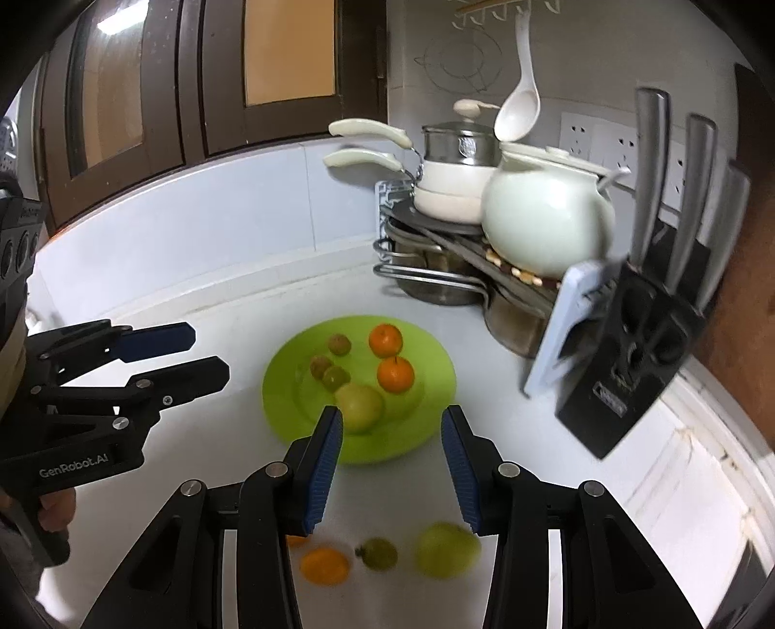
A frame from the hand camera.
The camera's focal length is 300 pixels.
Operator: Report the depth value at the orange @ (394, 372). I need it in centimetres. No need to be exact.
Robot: 31
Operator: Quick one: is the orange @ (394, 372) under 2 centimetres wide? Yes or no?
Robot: No
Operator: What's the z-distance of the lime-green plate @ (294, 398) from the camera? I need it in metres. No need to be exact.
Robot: 0.32
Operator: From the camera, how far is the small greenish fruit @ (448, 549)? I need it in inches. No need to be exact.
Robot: 6
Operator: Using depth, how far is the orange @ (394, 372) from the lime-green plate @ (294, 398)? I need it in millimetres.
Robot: 115
